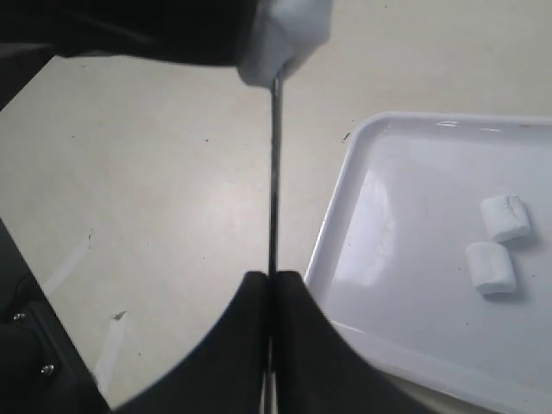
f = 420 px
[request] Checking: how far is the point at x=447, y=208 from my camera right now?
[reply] 30.4 centimeters
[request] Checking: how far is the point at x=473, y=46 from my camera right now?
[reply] 36.2 centimeters
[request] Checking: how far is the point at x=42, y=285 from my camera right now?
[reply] 44.5 centimeters
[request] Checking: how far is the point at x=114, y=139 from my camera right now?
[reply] 51.9 centimeters
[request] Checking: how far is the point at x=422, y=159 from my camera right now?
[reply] 33.1 centimeters
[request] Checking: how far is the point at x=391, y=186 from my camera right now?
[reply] 33.1 centimeters
